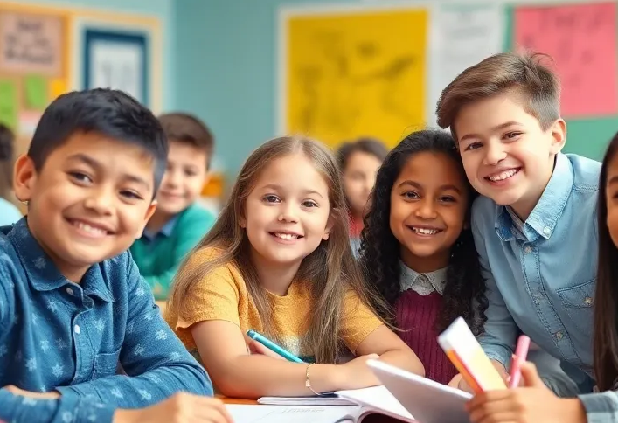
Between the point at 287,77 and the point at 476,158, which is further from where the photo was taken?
the point at 287,77

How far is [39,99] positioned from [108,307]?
16.3ft

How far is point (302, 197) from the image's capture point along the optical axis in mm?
2079

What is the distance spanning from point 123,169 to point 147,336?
29cm

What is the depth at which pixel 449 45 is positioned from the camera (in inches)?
242

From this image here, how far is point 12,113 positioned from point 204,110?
1.17 meters

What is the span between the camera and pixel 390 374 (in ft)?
4.36

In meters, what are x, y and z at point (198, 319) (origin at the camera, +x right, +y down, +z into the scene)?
(-0.17, 0.17, 1.95)

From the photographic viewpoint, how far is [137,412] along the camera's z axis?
137 centimetres

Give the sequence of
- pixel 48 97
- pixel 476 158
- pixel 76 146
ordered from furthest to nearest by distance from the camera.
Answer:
1. pixel 48 97
2. pixel 476 158
3. pixel 76 146

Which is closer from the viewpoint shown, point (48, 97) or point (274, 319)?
point (274, 319)

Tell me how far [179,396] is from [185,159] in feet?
6.75

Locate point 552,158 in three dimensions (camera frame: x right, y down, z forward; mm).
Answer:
(409, -89, 2055)

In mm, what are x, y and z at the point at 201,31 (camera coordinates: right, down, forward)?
(-613, -1026, 7070)

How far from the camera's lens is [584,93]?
5734 mm

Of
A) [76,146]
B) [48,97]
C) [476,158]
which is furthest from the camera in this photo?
[48,97]

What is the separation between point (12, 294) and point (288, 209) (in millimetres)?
648

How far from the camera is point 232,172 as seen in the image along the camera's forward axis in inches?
272

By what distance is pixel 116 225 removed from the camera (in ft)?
4.90

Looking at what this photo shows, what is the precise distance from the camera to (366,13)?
6.41 m

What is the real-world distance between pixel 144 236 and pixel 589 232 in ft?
5.62

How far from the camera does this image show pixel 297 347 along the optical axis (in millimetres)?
2022

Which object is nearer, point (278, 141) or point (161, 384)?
point (161, 384)
